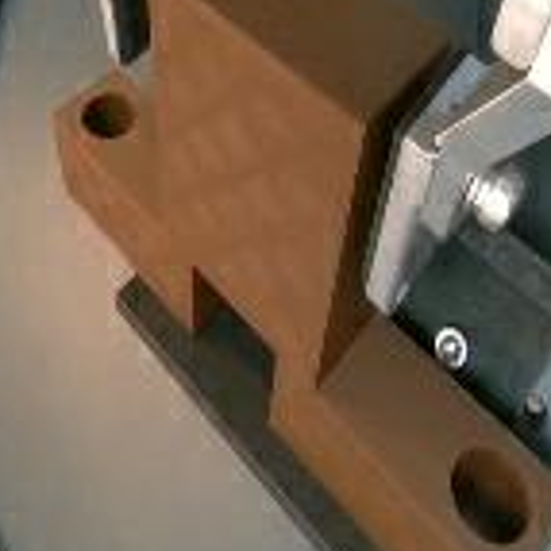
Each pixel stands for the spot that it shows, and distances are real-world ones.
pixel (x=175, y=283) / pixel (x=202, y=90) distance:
6.7 cm.
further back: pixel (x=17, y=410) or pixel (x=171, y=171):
Pixel (x=17, y=410).
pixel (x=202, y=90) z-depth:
13.6 cm.
